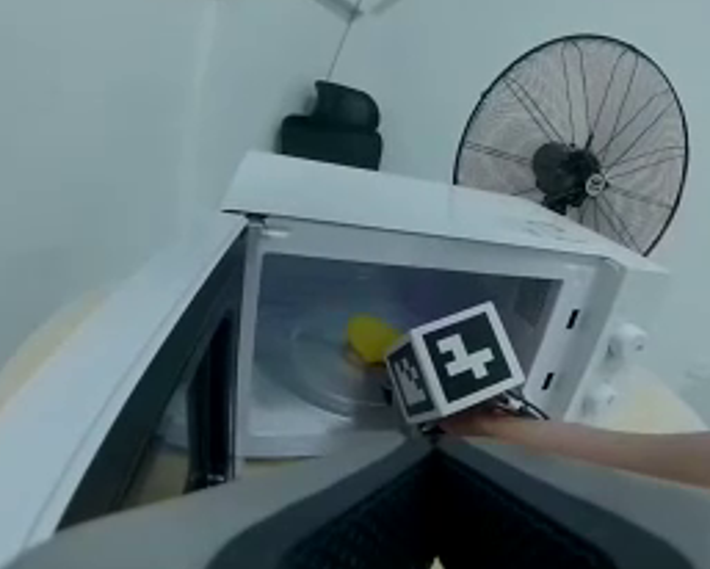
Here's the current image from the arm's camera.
what depth is the point at <465, 418> at
Tell me briefly. The camera is 31.4 centimeters from the point at <465, 418>.
For this image, is the standing fan at <570, 131> less than 60 centimeters away from the camera? Return a boolean. false
